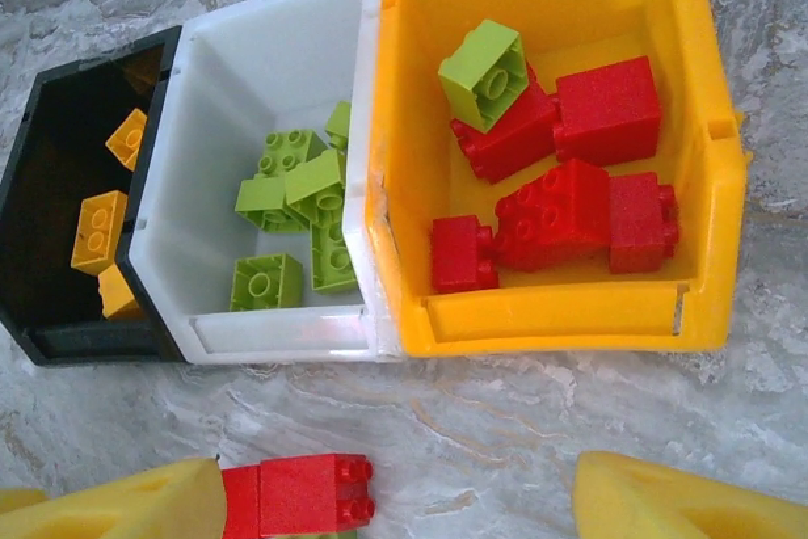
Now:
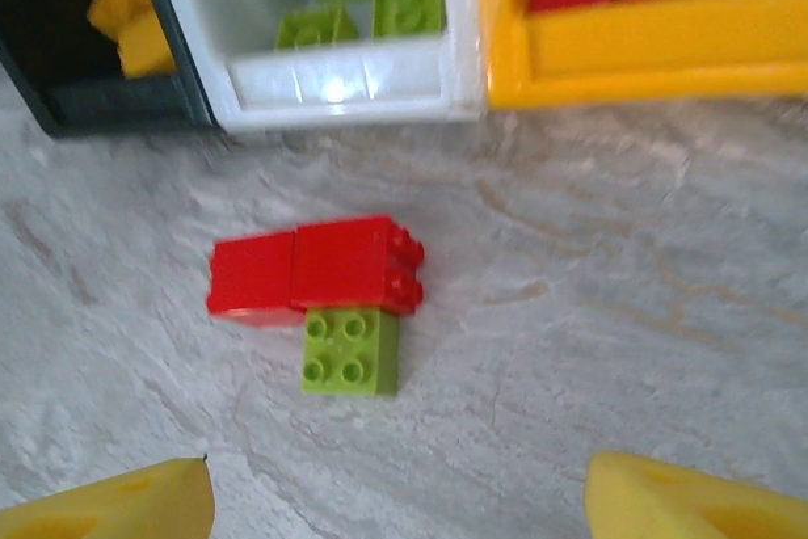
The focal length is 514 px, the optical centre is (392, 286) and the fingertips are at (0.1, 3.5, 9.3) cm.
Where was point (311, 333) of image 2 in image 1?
out of view
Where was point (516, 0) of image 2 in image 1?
[413, 291]
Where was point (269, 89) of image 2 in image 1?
[228, 339]
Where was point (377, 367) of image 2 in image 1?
out of view
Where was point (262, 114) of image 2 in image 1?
[225, 355]
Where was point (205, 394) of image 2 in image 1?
out of view
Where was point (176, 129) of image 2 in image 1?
[151, 359]
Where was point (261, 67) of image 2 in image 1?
[219, 322]
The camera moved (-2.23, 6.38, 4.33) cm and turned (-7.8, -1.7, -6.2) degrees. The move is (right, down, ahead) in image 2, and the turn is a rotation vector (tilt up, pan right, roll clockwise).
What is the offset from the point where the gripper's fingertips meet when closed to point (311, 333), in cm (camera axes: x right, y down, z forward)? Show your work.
In image 1: out of view, so can't triangulate
Estimated depth ≈ 19.5 cm
Right of the camera = (x - centre x) · depth / focal length = (311 - 392) · 19.5 / 514 = -3.1 cm
Down from the camera = (y - centre y) · depth / focal length = (333 - 286) · 19.5 / 514 = 1.8 cm
Offset = (right, down, depth) - fingertips = (-3.1, 1.8, 19.5) - (0.1, 3.5, 9.3) = (-3.2, -1.7, 10.2) cm
Is that point where the fingertips would close? no
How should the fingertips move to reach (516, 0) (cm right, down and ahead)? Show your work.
In image 1: (413, 291)
Lens distortion: small
Corrected for the turn = (413, 291) rotated by (7.8, 1.7, 6.2) degrees = (432, 224)
Disparity in y = 224 - 0 = 224 px
Pixels from centre = 224 - 286 = -62 px
Depth = (focal length · move down - pixels from centre · move ahead) / disparity = (514 · 6.38 - (-62) · 4.33) / 224 = (3279.32 - (-268.46)) / 224 = 3547.78 / 224 = 15.8 cm
Right of the camera = (x - centre x) · depth / focal length = (516 - 392) · 15.8 / 514 = 3.8 cm
Down from the camera = (y - centre y) · depth / focal length = (0 - 286) · 15.8 / 514 = -8.8 cm
Offset = (right, down, depth) - fingertips = (3.8, -8.8, 15.8) - (0.1, 3.5, 9.3) = (3.7, -12.3, 6.5) cm
Is that point where the fingertips would close? no
